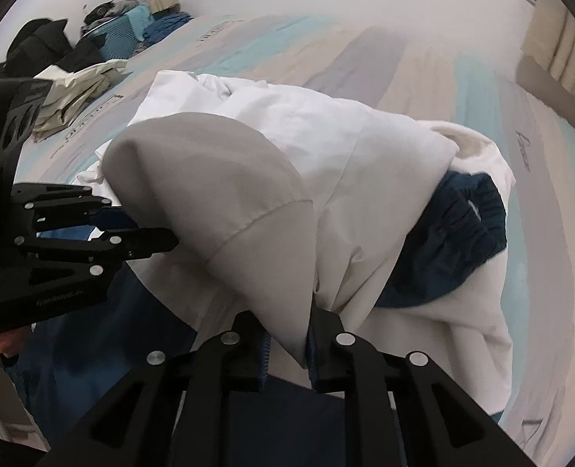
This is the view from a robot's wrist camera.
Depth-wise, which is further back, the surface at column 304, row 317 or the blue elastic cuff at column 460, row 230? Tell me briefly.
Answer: The blue elastic cuff at column 460, row 230.
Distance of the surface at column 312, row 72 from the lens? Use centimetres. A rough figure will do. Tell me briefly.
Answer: I'd say 40 cm.
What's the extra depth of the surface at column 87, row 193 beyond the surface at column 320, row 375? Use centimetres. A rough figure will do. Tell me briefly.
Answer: The surface at column 87, row 193 is 8 cm farther back.
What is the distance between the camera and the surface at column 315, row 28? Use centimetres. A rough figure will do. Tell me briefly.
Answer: Around 54 cm.
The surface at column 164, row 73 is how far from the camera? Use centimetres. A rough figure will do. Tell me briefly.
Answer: The depth is 27 cm.
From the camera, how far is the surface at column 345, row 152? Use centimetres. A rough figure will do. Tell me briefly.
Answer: Around 16 cm.
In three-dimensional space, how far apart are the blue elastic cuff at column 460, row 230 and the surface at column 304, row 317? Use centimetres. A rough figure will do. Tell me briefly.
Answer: Looks like 11 cm.
